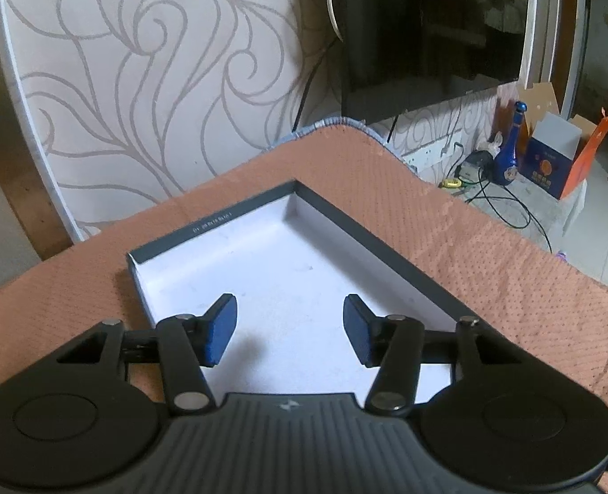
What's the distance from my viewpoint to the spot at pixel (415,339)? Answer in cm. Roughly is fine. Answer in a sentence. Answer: That's 9 cm.
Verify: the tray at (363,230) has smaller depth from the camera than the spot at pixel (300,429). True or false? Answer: false
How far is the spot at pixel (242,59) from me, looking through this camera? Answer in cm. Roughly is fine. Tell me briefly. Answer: Roughly 43 cm.
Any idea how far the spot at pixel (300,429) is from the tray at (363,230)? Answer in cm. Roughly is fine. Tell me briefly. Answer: About 21 cm, straight-line.
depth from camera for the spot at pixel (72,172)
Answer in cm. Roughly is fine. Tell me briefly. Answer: Roughly 36 cm.
